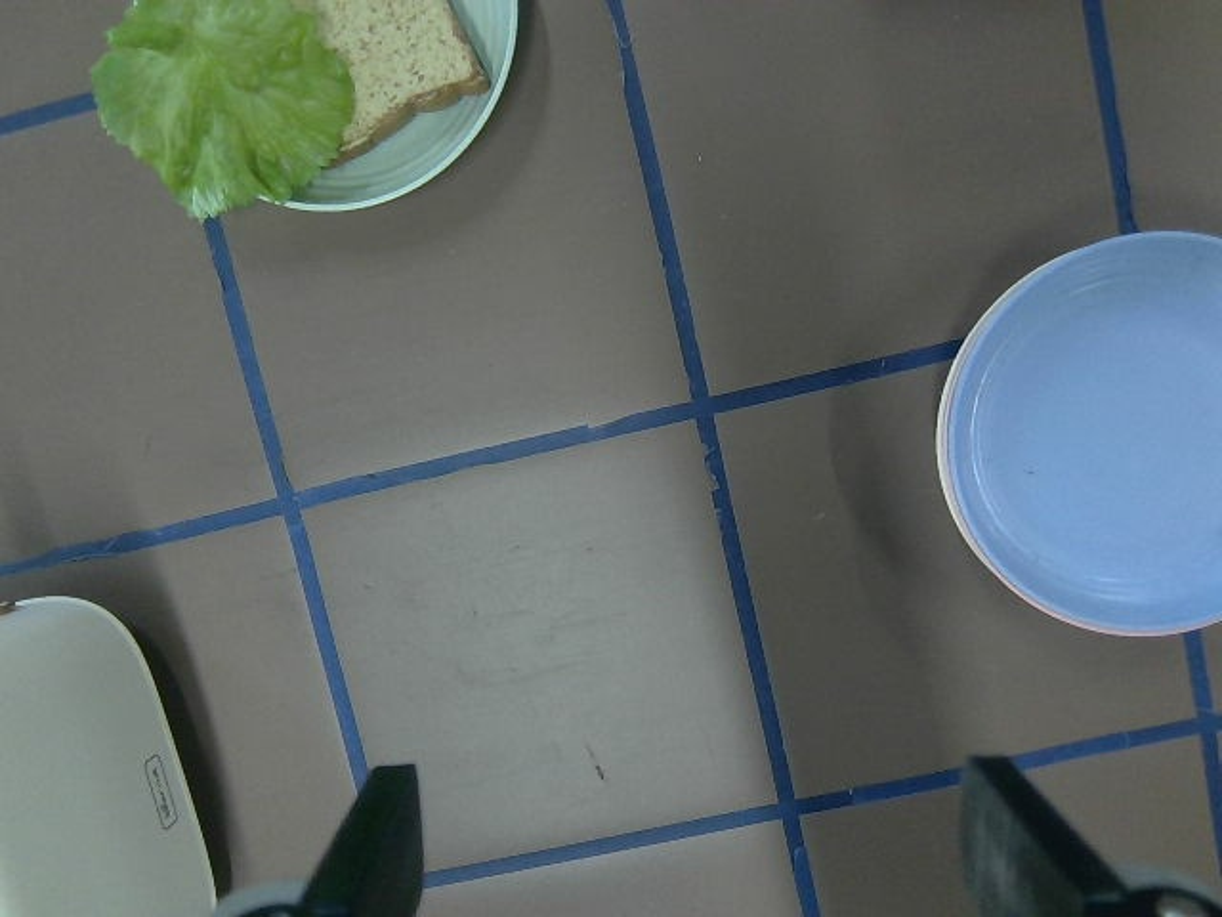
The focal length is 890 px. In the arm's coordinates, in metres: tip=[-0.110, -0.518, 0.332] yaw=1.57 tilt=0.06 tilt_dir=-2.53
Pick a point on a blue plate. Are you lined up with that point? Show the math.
Blue plate: at (1098, 461)
Going straight down, the gripper lands at: (663, 523)
Gap right in the picture ~ 0.238 m
Gap up in the picture ~ 0.031 m
Picture right, in the arm's axes = (cos(yaw), sin(yaw)) = (cos(1.57), sin(1.57)) = (0.001, 1.000)
Picture up, in the arm's axes = (-sin(yaw), cos(yaw)) = (-1.000, 0.001)
Move = gap right * picture right + gap up * picture up = 0.238 * (0.001, 1.000) + 0.031 * (-1.000, 0.001) = (-0.031, 0.238) m
Goal = tip + move = (-0.110, -0.518) + (-0.031, 0.238) = (-0.141, -0.280) m
Length of the move = sqrt((-0.031)**2 + 0.238**2) = 0.240 m
Lined up (within 0.02 m)? 0.240 >= 0.02, so no
